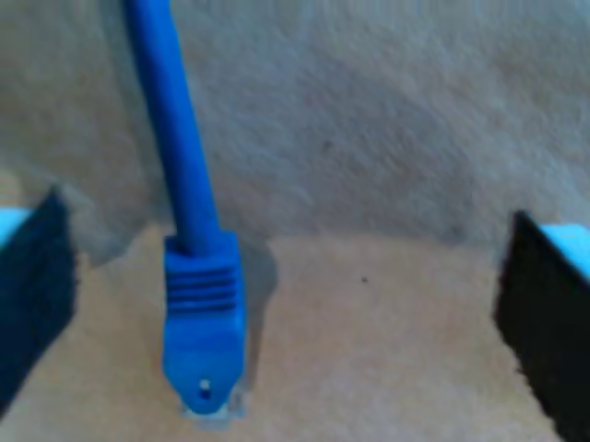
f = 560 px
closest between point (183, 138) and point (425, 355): point (183, 138)
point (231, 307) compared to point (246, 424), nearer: point (231, 307)
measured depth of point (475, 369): 109 millimeters
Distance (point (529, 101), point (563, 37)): 11 millimeters
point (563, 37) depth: 89 millimeters
